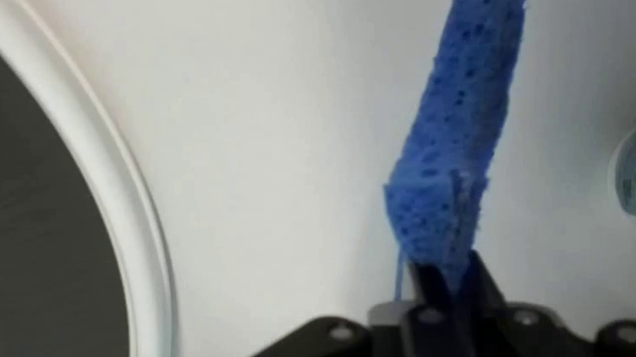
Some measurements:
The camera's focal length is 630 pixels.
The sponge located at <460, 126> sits 6 in from the camera.
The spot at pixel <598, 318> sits 15 in from the camera.
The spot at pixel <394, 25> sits 11 in from the camera.
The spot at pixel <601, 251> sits 14 in from the camera.
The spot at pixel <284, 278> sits 13 in from the camera.
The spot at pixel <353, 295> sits 13 in from the camera.
